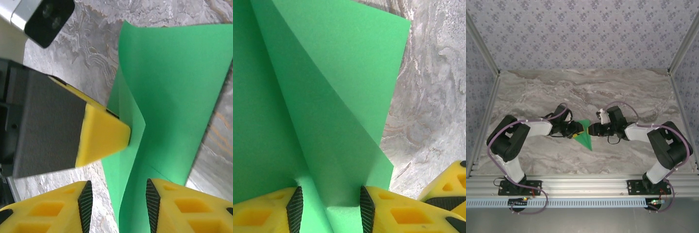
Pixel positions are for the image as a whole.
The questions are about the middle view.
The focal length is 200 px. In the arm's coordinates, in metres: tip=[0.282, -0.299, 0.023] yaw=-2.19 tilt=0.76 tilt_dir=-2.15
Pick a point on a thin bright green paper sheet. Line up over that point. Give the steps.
Thin bright green paper sheet: at (330, 102)
Spot straight below the gripper: (325, 192)
Gap right in the image ≈ 0.004 m
Gap up in the image ≈ 0.045 m
Image right, in the arm's axes = (cos(yaw), sin(yaw)) = (cos(-2.19), sin(-2.19)) = (-0.580, -0.814)
Image up, in the arm's axes = (-sin(yaw), cos(yaw)) = (0.814, -0.580)
Move = gap right × image right + gap up × image up = 0.004 × (-0.580, -0.814) + 0.045 × (0.814, -0.580) = (0.034, -0.029) m
Target = tip + move = (0.282, -0.299) + (0.034, -0.029) = (0.316, -0.328) m
Length of the move = √(0.034² + (-0.029)²) = 0.045 m
Lined up already (within 0.02 m)? 0.045 ≥ 0.02, so no
